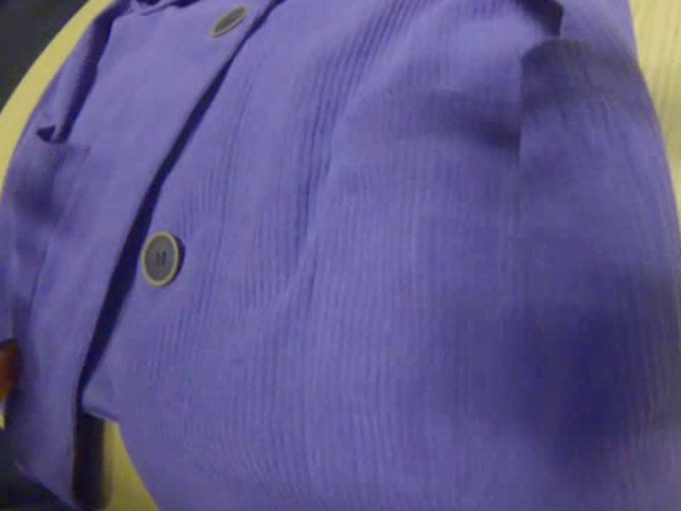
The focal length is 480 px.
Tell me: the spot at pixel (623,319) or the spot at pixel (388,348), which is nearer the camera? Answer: The spot at pixel (623,319) is in front.
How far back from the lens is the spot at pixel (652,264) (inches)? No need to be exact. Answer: Around 4 in.
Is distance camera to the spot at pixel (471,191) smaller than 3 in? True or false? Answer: false
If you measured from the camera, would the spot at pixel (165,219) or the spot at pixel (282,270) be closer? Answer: The spot at pixel (282,270), I think.
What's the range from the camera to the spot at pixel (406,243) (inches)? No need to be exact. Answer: The depth is 6 in.
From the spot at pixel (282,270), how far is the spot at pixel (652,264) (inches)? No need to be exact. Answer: Around 5 in, point to point.
